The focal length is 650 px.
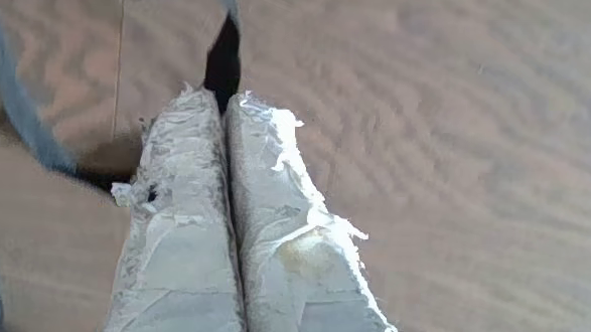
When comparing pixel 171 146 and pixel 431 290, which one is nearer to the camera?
pixel 171 146

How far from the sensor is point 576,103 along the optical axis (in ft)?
1.492

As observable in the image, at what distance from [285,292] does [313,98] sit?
36.5cm

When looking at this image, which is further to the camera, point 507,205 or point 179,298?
point 507,205

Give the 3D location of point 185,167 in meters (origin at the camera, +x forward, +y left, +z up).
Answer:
(0.102, 0.018, 0.000)

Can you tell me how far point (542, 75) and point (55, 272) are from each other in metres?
0.365

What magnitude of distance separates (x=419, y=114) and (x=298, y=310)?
37.9cm

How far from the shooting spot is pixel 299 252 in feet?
0.308

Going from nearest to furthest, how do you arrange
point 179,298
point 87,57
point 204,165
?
point 179,298 → point 204,165 → point 87,57

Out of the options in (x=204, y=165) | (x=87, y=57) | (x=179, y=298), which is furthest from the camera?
(x=87, y=57)

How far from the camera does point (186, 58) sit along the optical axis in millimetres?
434

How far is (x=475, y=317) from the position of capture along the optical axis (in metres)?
0.501

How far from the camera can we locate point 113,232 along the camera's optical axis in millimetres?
472

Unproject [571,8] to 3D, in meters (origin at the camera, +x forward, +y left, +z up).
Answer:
(0.436, -0.164, 0.097)

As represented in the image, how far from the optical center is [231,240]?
0.094m

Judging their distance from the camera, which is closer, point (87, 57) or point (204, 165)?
point (204, 165)

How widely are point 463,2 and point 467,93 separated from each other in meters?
0.058

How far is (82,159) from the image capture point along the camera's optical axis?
1.482ft

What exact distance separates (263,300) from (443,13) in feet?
1.239

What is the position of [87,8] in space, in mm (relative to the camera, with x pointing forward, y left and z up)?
(421, 140, 106)

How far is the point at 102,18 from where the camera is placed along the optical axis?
0.423 m

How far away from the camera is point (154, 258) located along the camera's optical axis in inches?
3.43

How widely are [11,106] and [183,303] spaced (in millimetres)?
404
